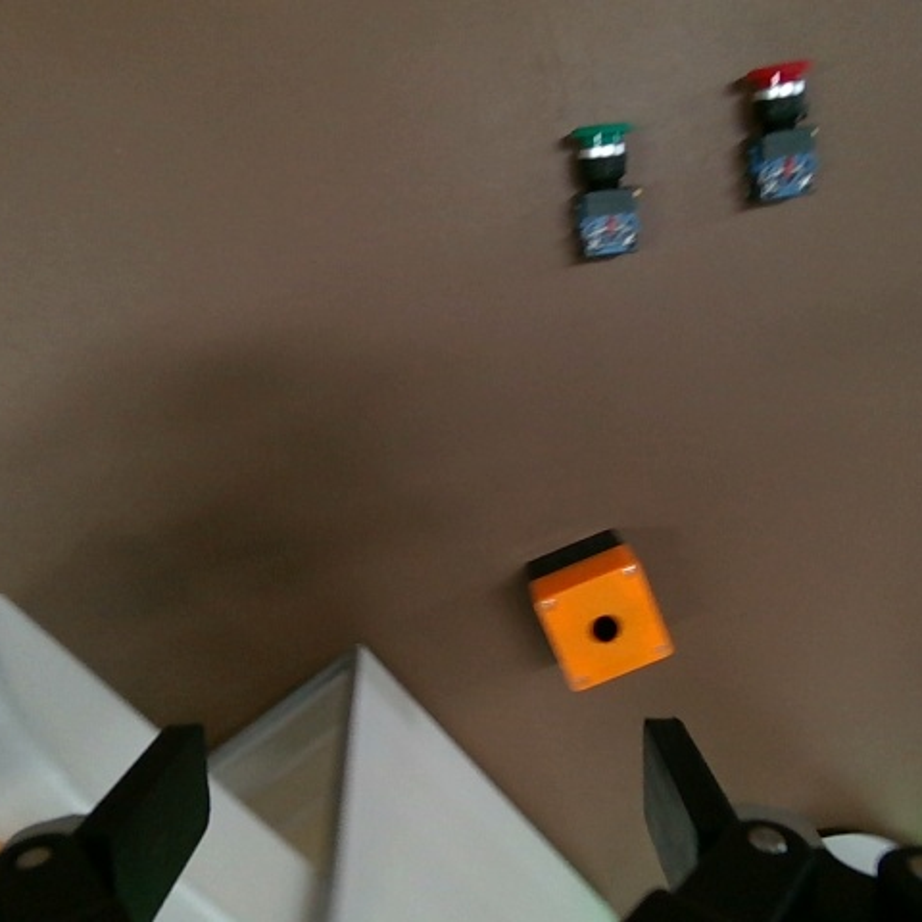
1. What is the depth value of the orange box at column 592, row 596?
about 503 millimetres
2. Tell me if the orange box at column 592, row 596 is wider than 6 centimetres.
yes
